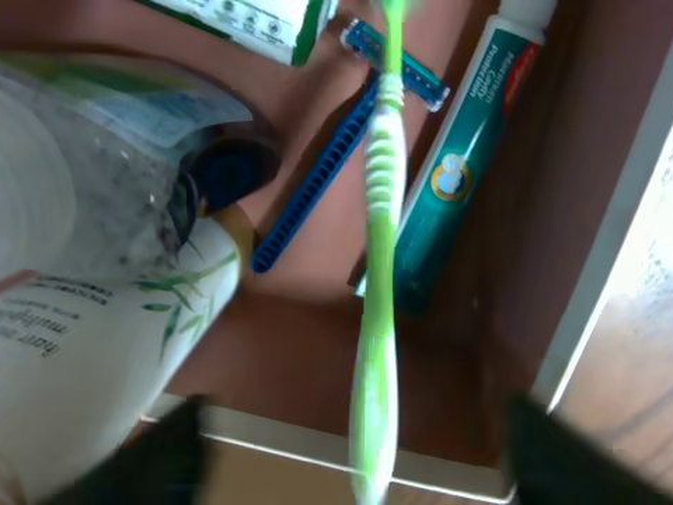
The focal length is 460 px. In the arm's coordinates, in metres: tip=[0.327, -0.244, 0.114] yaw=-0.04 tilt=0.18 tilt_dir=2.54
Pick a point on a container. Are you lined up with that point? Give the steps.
Container: pixel (624, 240)
Where the gripper would land: (385, 248)
Gap right in the picture: about 0.059 m
Gap up in the picture: about 0.031 m
Picture right, in the arm's axes = (cos(yaw), sin(yaw)) = (cos(-0.04), sin(-0.04)) = (0.999, -0.040)
Picture up, in the arm's axes = (-sin(yaw), cos(yaw)) = (0.040, 0.999)
Move = gap right * picture right + gap up * picture up = 0.059 * (0.999, -0.040) + 0.031 * (0.040, 0.999) = (0.060, 0.029) m
Target = tip + move = (0.327, -0.244) + (0.060, 0.029) = (0.387, -0.215) m
Distance to move = sqrt(0.060^2 + 0.029^2) = 0.067 m
Lined up (within 0.02 m)? 0.067 >= 0.02, so no
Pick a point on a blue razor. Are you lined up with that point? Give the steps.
Blue razor: pixel (321, 177)
Where the gripper would land: (385, 248)
Gap right in the picture: about -0.029 m
Gap up in the picture: about 0.027 m
Picture right, in the arm's axes = (cos(yaw), sin(yaw)) = (cos(-0.04), sin(-0.04)) = (0.999, -0.040)
Picture up, in the arm's axes = (-sin(yaw), cos(yaw)) = (0.040, 0.999)
Move = gap right * picture right + gap up * picture up = -0.029 * (0.999, -0.040) + 0.027 * (0.040, 0.999) = (-0.028, 0.028) m
Target = tip + move = (0.327, -0.244) + (-0.028, 0.028) = (0.299, -0.216) m
Distance to move = sqrt((-0.028)^2 + 0.028^2) = 0.040 m
Lined up (within 0.02 m)? 0.040 >= 0.02, so no
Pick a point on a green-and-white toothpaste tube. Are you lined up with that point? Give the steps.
Green-and-white toothpaste tube: pixel (473, 147)
Where the gripper would land: (385, 248)
Gap right in the picture: about 0.031 m
Gap up in the picture: about 0.042 m
Picture right, in the arm's axes = (cos(yaw), sin(yaw)) = (cos(-0.04), sin(-0.04)) = (0.999, -0.040)
Picture up, in the arm's axes = (-sin(yaw), cos(yaw)) = (0.040, 0.999)
Move = gap right * picture right + gap up * picture up = 0.031 * (0.999, -0.040) + 0.042 * (0.040, 0.999) = (0.033, 0.041) m
Target = tip + move = (0.327, -0.244) + (0.033, 0.041) = (0.360, -0.203) m
Distance to move = sqrt(0.033^2 + 0.041^2) = 0.053 m
Lined up (within 0.02 m)? 0.053 >= 0.02, so no
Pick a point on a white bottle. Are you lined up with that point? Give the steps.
White bottle: pixel (55, 386)
Where the gripper would land: (385, 248)
Gap right in the picture: about -0.066 m
Gap up in the picture: about 0.000 m
Picture right, in the arm's axes = (cos(yaw), sin(yaw)) = (cos(-0.04), sin(-0.04)) = (0.999, -0.040)
Picture up, in the arm's axes = (-sin(yaw), cos(yaw)) = (0.040, 0.999)
Move = gap right * picture right + gap up * picture up = -0.066 * (0.999, -0.040) + 0.000 * (0.040, 0.999) = (-0.066, 0.003) m
Target = tip + move = (0.327, -0.244) + (-0.066, 0.003) = (0.261, -0.241) m
Distance to move = sqrt((-0.066)^2 + 0.003^2) = 0.066 m
Lined up (within 0.02 m)? 0.066 >= 0.02, so no
